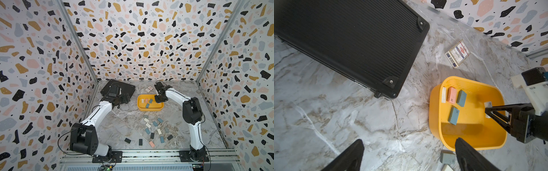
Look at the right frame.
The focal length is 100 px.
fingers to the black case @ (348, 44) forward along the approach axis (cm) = 12.6
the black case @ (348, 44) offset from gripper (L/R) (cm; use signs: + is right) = -11.0
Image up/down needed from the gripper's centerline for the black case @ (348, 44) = up
